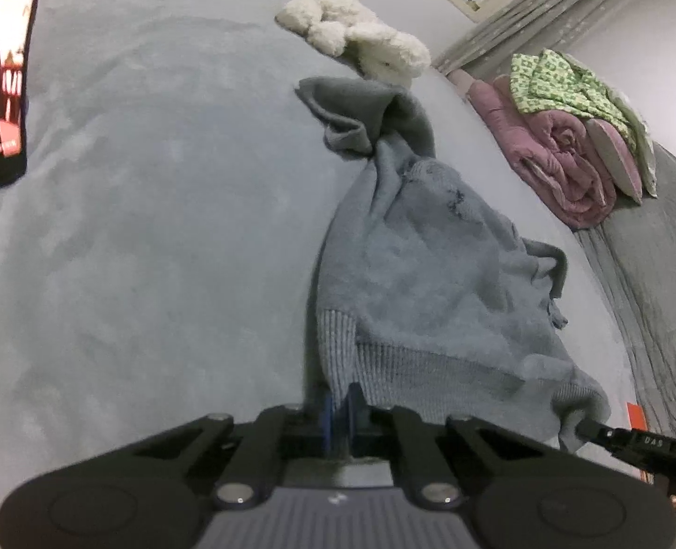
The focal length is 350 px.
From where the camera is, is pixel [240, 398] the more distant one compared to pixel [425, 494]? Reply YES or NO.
YES
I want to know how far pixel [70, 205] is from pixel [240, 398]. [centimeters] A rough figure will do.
12cm
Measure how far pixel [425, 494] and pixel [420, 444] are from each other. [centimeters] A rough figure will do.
2cm
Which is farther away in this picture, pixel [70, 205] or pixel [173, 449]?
pixel [70, 205]
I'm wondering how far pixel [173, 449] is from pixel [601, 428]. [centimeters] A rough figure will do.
36cm
